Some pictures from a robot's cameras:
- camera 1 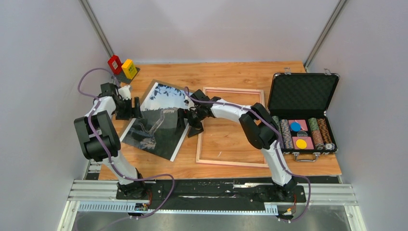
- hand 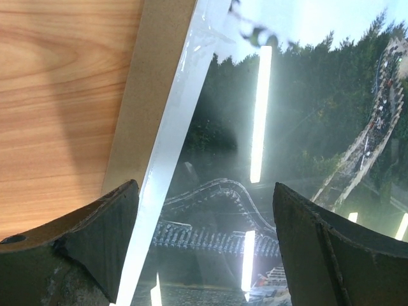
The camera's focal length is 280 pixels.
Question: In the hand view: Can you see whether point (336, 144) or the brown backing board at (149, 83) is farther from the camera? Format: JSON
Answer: {"value": "point (336, 144)"}

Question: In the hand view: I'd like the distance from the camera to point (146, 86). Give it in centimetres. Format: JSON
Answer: {"value_cm": 15.1}

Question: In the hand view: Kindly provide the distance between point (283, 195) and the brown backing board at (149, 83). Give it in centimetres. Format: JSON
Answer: {"value_cm": 9.1}

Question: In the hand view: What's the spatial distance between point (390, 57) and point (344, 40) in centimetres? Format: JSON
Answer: {"value_cm": 3.6}

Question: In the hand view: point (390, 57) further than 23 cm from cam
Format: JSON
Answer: {"value": false}

